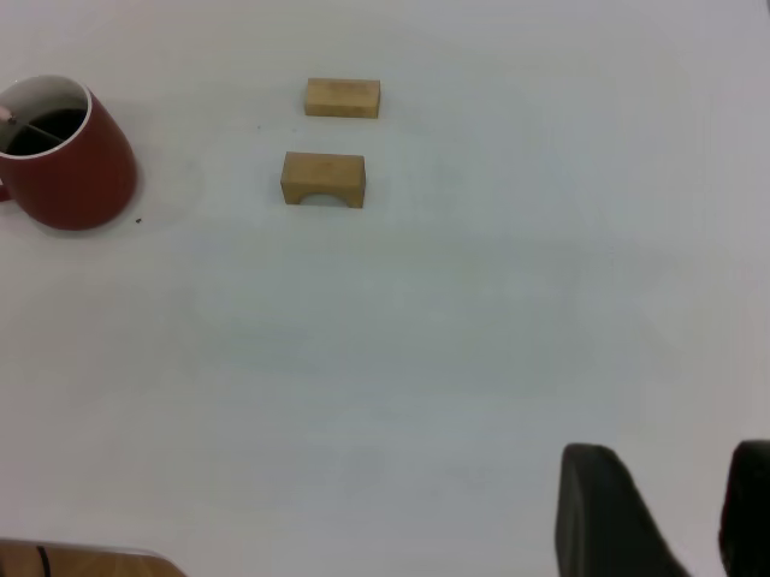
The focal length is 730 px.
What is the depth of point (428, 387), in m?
0.500
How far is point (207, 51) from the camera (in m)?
0.652
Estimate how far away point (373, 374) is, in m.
0.505
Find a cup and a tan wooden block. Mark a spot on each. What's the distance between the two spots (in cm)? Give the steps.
Cup: at (76, 185), depth: about 52.4 cm
Tan wooden block: at (351, 99), depth: about 60.6 cm
Difference across the image: about 21.0 cm
Depth difference = 60.6 - 52.4 = 8.2 cm
Distance = sqrt(difference across the image^2 + depth difference^2) = sqrt(21.0^2 + 8.2^2) = 22.5 cm
